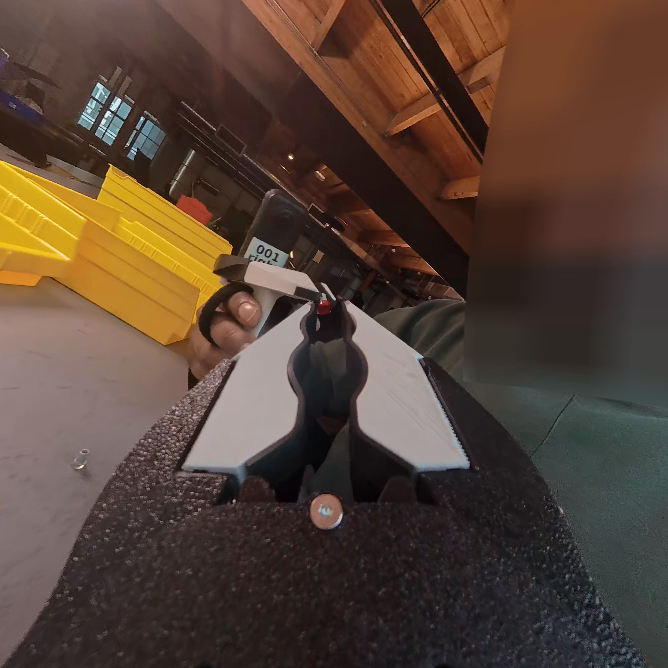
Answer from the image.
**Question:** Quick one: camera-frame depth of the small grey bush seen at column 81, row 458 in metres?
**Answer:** 0.19 meters

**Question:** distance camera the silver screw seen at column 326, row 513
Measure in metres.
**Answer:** 0.05 meters

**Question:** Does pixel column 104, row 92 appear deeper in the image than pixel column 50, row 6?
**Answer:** yes

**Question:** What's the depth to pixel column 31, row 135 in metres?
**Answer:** 0.75 meters

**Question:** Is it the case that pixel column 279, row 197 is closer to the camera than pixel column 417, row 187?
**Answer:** yes

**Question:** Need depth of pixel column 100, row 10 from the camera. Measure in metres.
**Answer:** 3.32 meters

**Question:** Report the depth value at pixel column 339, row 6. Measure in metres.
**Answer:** 2.56 meters

